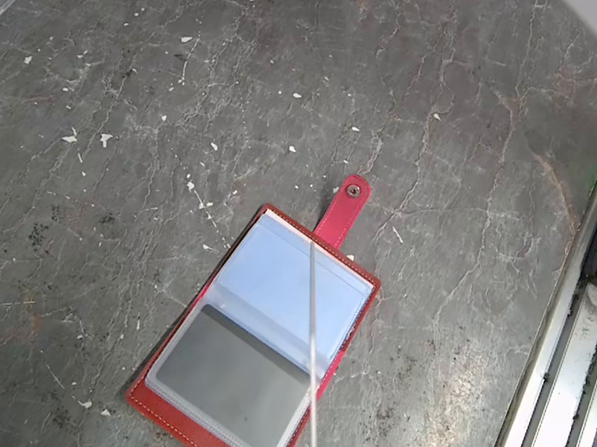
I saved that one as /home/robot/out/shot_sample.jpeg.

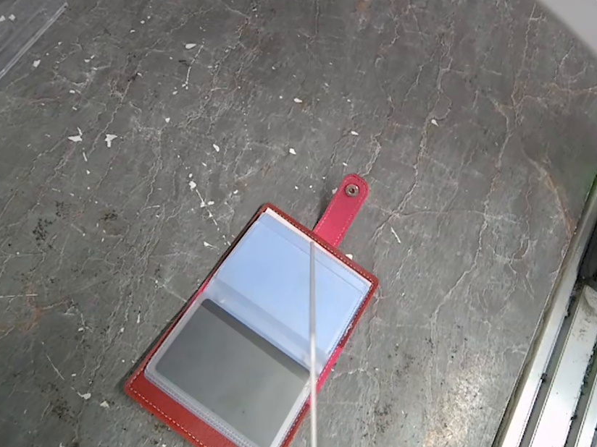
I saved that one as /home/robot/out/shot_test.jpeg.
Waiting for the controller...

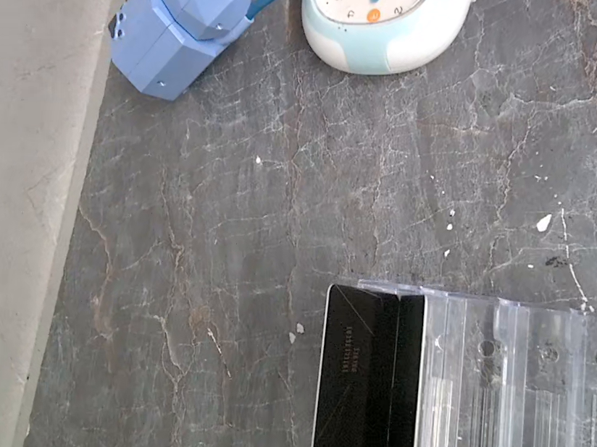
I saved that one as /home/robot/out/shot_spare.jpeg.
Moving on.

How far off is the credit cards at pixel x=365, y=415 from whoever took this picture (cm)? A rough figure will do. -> 17 centimetres
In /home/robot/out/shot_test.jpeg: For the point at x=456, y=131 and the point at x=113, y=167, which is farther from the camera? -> the point at x=456, y=131
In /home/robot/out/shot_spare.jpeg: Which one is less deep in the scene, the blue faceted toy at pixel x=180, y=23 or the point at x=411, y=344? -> the point at x=411, y=344
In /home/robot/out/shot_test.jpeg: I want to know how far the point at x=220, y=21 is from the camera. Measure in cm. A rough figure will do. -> 45 centimetres
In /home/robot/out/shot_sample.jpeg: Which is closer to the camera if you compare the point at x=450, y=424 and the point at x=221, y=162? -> the point at x=450, y=424
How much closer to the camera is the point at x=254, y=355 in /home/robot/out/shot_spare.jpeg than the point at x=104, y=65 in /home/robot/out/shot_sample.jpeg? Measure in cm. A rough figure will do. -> 10 centimetres
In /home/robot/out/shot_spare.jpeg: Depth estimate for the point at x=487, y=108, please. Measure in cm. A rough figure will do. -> 26 centimetres
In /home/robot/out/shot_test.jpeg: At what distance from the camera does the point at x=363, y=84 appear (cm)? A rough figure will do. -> 45 centimetres
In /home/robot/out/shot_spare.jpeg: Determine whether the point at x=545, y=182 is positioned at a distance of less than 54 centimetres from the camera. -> yes
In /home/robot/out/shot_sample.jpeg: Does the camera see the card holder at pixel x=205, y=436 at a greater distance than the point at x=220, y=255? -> no
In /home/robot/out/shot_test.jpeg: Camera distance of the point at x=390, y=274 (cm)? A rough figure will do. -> 37 centimetres
